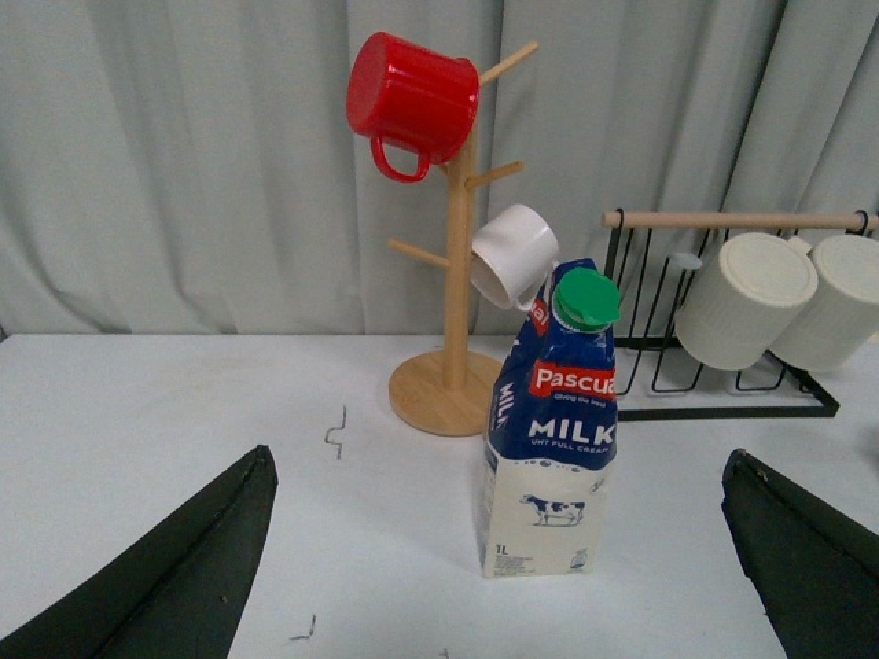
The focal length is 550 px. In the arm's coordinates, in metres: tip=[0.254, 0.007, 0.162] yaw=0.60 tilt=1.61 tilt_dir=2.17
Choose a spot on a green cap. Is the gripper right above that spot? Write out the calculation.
Green cap: at (587, 295)
Where the gripper would land: below the image
Error right in the image ≈ 0.064 m
Error up in the image ≈ 0.164 m
Image right, in the arm's axes = (cos(yaw), sin(yaw)) = (cos(0.60), sin(0.60)) = (0.825, 0.565)
Image up, in the arm's axes = (-sin(yaw), cos(yaw)) = (-0.565, 0.825)
Move = error right * image right + error up * image up = 0.064 * (0.825, 0.565) + 0.164 * (-0.565, 0.825) = (-0.040, 0.171) m
New position = tip + move = (0.254, 0.007) + (-0.040, 0.171) = (0.214, 0.178) m
Distance to move = sqrt((-0.040)^2 + 0.171^2) = 0.176 m
Lined up (within 0.02 m)? 0.176 >= 0.02, so no
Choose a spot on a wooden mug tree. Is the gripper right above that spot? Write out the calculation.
Wooden mug tree: at (441, 390)
Where the gripper would land: below the image
Error right in the image ≈ 0.002 m
Error up in the image ≈ 0.360 m
Image right, in the arm's axes = (cos(yaw), sin(yaw)) = (cos(0.60), sin(0.60)) = (0.825, 0.565)
Image up, in the arm's axes = (-sin(yaw), cos(yaw)) = (-0.565, 0.825)
Move = error right * image right + error up * image up = 0.002 * (0.825, 0.565) + 0.360 * (-0.565, 0.825) = (-0.202, 0.298) m
New position = tip + move = (0.254, 0.007) + (-0.202, 0.298) = (0.052, 0.305) m
Distance to move = sqrt((-0.202)^2 + 0.298^2) = 0.360 m
Lined up (within 0.02 m)? 0.360 >= 0.02, so no
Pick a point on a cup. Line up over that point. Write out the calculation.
Cup: at (414, 96)
Where the gripper would land: below the image
Error right in the image ≈ -0.026 m
Error up in the image ≈ 0.302 m
Image right, in the arm's axes = (cos(yaw), sin(yaw)) = (cos(0.60), sin(0.60)) = (0.825, 0.565)
Image up, in the arm's axes = (-sin(yaw), cos(yaw)) = (-0.565, 0.825)
Move = error right * image right + error up * image up = -0.026 * (0.825, 0.565) + 0.302 * (-0.565, 0.825) = (-0.192, 0.234) m
New position = tip + move = (0.254, 0.007) + (-0.192, 0.234) = (0.062, 0.241) m
Distance to move = sqrt((-0.192)^2 + 0.234^2) = 0.303 m
Lined up to begin with (within 0.02 m)? 0.303 >= 0.02, so no
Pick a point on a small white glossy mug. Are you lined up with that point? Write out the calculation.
Small white glossy mug: at (751, 288)
Where the gripper would land: below the image
Error right in the image ≈ 0.233 m
Error up in the image ≈ 0.305 m
Image right, in the arm's axes = (cos(yaw), sin(yaw)) = (cos(0.60), sin(0.60)) = (0.825, 0.565)
Image up, in the arm's axes = (-sin(yaw), cos(yaw)) = (-0.565, 0.825)
Move = error right * image right + error up * image up = 0.233 * (0.825, 0.565) + 0.305 * (-0.565, 0.825) = (0.020, 0.383) m
New position = tip + move = (0.254, 0.007) + (0.020, 0.383) = (0.274, 0.390) m
Distance to move = sqrt(0.020^2 + 0.383^2) = 0.384 m
Lined up (within 0.02 m)? 0.384 >= 0.02, so no
